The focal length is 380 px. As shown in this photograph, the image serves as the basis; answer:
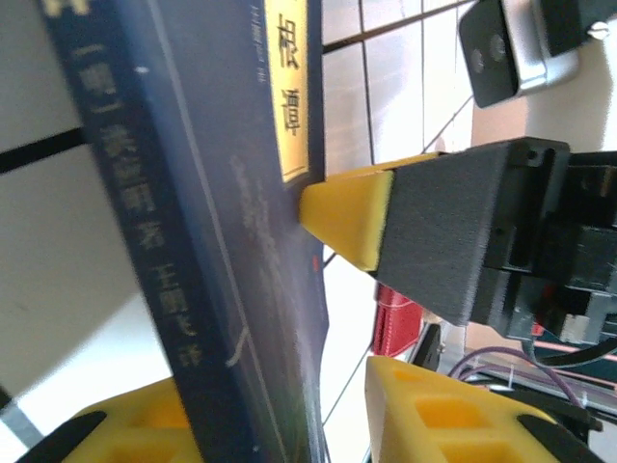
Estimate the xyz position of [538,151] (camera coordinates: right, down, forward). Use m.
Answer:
(0.072, -0.025, 0.118)

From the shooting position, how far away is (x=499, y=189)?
0.388ft

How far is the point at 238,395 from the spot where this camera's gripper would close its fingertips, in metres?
0.048

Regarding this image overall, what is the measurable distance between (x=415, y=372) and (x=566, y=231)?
7.1cm

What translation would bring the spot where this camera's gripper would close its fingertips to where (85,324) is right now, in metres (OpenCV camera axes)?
(-0.058, -0.011, 0.003)

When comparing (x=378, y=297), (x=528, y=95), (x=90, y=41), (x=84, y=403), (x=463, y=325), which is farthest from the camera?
(x=378, y=297)

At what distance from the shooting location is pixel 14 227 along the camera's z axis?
0.265ft

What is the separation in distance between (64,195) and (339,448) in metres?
0.244

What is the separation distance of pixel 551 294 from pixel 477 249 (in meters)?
0.036

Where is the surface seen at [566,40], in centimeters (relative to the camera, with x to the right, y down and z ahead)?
(8.7, -6.5, 12.7)

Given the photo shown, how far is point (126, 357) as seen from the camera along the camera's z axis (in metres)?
0.109

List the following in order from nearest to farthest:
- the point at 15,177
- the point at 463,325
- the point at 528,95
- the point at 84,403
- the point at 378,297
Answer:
1. the point at 15,177
2. the point at 84,403
3. the point at 463,325
4. the point at 528,95
5. the point at 378,297

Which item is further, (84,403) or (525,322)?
(525,322)

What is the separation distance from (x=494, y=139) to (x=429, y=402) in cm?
50.3

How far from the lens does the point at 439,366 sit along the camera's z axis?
0.503 metres

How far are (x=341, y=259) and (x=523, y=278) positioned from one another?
10.5 cm

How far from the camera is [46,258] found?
87mm

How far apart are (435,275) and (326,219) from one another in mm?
41

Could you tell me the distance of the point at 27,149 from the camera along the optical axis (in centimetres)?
8.0

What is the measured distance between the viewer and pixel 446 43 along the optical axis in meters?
0.326

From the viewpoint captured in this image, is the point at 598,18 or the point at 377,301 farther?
the point at 377,301

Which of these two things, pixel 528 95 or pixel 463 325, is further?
pixel 528 95

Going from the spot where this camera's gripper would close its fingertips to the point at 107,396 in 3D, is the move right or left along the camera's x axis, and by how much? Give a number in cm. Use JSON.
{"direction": "left", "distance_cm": 5.7}

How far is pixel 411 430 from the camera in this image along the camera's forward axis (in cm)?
6.0

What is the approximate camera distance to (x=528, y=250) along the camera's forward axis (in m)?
0.124

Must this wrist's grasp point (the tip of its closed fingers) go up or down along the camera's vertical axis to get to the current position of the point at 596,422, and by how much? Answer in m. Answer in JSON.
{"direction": "down", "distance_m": 0.119}

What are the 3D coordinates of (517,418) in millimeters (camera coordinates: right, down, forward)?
(35, 31, 63)
